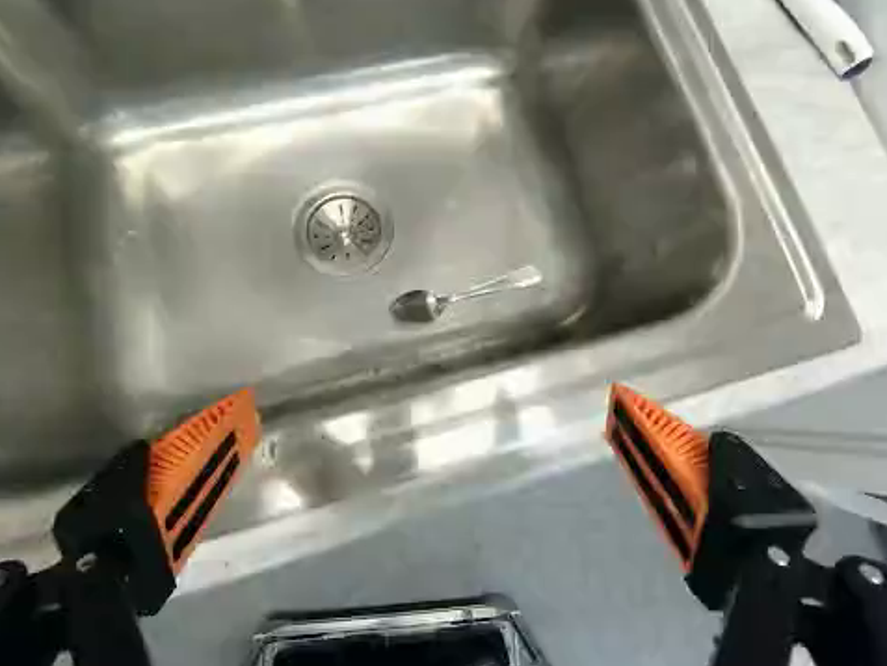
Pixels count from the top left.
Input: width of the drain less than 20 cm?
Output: Yes
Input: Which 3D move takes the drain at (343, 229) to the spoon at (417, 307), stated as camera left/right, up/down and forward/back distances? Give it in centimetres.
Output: Right by 8.3 cm, then down by 8.6 cm, then back by 1.6 cm
